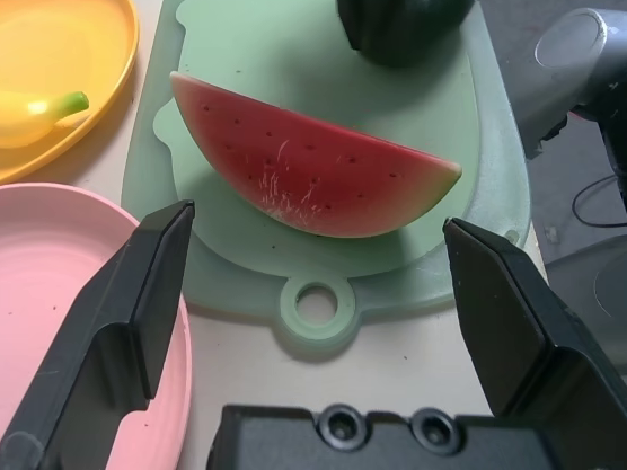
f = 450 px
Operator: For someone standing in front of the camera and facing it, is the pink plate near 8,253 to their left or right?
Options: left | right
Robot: right
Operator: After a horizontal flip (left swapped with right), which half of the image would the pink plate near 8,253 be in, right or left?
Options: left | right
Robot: right
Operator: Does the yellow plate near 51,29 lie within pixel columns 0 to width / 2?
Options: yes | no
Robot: yes
